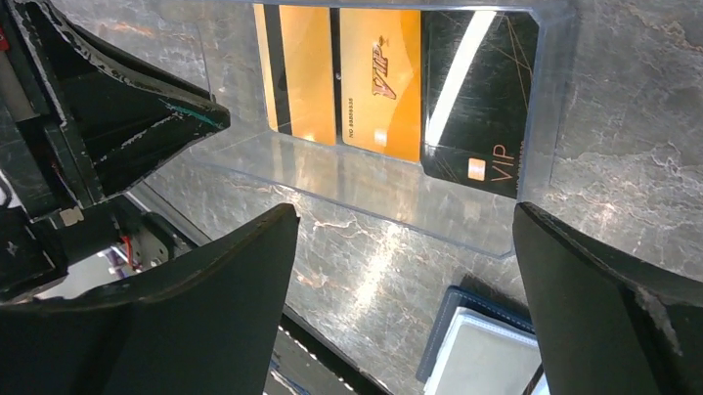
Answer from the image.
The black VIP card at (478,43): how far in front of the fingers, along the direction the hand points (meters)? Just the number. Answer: 0.092
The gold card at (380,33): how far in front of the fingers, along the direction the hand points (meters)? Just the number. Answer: 0.117
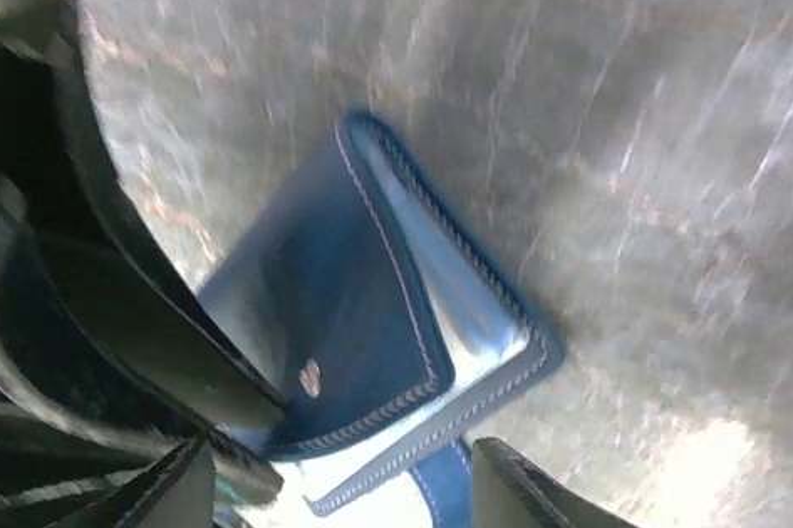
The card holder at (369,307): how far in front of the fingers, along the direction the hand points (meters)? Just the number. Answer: 0.039
